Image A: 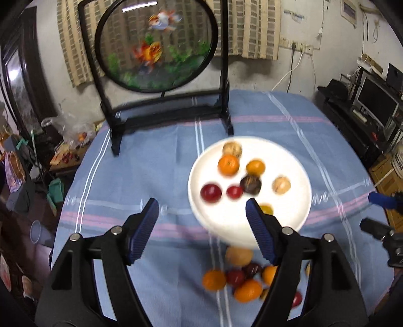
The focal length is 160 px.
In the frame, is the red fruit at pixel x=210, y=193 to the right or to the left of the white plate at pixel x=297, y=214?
left
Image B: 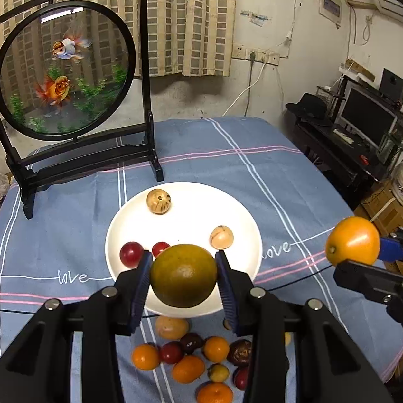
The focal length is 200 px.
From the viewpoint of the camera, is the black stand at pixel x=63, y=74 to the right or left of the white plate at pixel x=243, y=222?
left
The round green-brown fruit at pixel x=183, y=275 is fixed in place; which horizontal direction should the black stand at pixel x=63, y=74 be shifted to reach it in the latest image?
right
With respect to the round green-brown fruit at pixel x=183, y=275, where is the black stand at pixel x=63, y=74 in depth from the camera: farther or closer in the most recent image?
farther
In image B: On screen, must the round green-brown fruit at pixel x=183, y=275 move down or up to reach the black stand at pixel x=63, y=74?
up
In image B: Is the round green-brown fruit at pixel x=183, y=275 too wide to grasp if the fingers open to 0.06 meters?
no
